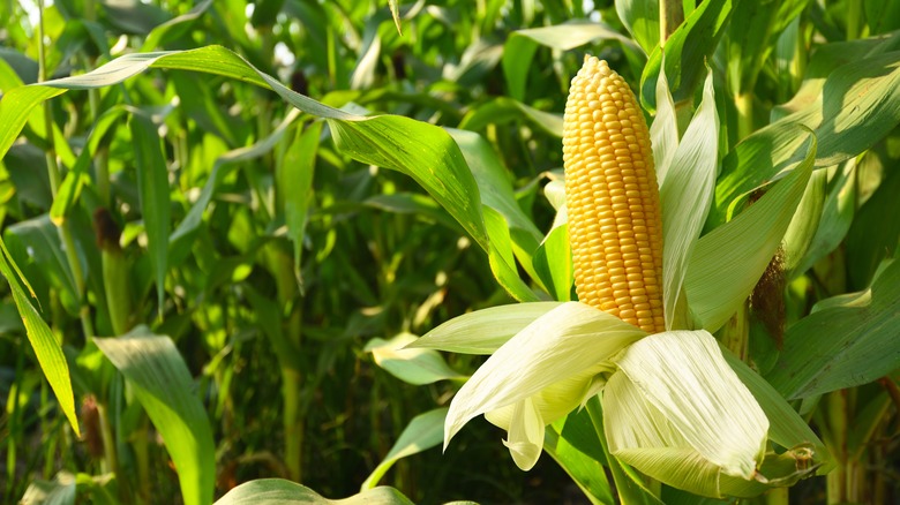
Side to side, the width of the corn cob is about two inches.
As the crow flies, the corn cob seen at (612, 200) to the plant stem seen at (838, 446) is sixteen inches.
